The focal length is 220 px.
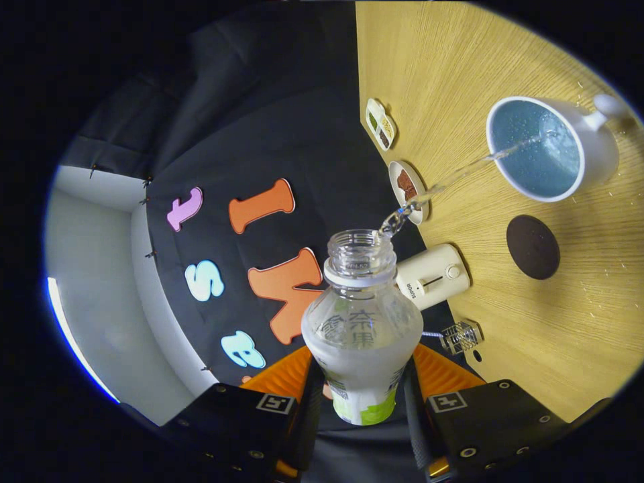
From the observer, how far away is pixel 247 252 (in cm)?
82.7

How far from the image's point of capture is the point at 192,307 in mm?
900

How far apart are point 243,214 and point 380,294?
33.05 inches

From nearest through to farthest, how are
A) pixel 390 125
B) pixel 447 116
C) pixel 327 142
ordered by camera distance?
pixel 447 116 → pixel 390 125 → pixel 327 142

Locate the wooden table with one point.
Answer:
(600, 294)

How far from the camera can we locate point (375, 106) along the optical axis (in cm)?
44.7

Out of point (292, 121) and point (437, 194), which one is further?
point (292, 121)

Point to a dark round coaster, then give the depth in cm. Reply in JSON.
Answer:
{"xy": [532, 247], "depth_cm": 18.4}

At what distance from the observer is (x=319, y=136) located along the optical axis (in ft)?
2.586

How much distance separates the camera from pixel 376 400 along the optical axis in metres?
0.103

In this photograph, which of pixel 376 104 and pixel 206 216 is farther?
pixel 206 216

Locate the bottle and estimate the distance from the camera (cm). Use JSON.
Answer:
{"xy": [361, 329], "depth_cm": 8.6}

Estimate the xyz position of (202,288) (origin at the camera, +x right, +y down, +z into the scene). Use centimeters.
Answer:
(-56.0, 23.4, 88.3)

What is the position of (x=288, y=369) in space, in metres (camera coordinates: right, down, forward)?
(-0.022, 0.081, 0.102)

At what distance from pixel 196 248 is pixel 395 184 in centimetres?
88.3

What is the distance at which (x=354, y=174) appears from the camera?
749mm

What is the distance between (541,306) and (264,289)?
2.663 ft

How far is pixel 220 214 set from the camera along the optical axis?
0.874 meters

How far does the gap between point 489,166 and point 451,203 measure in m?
0.151

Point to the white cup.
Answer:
[548,147]

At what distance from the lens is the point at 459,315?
494 mm
